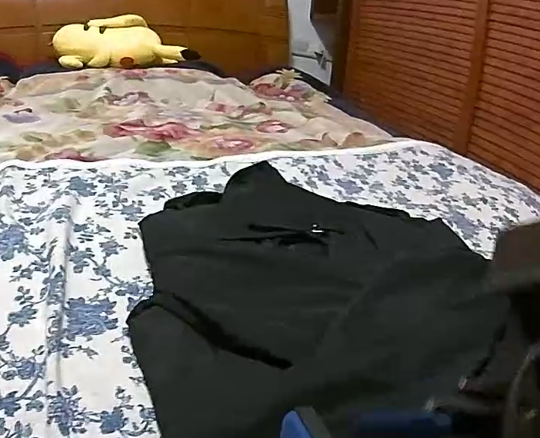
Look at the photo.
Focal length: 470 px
the yellow plush toy at pixel (113, 41) or the red-flowered cover at pixel (136, 118) nearer to camera
Return JSON.
=> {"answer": "red-flowered cover"}
Is it more than 30 centimeters from the camera to the black garment at pixel (305, 303)? Return JSON.
=> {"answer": true}
Check: the point at (27, 81) nearer than 250 centimeters to camera? Return JSON.
=> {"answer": true}
